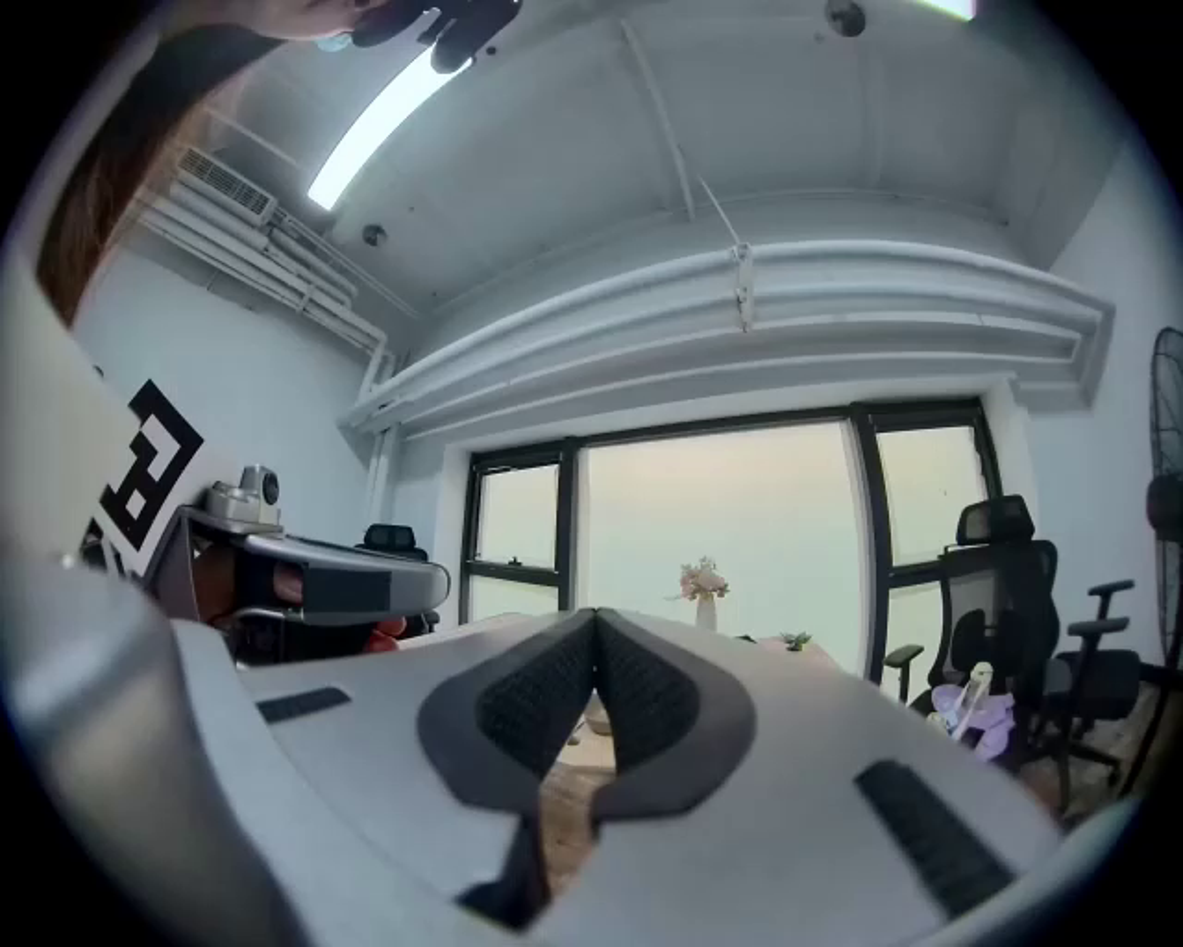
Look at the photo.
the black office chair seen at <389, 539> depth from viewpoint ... 166.6 centimeters
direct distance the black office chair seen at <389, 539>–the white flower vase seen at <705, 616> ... 201.5 centimeters
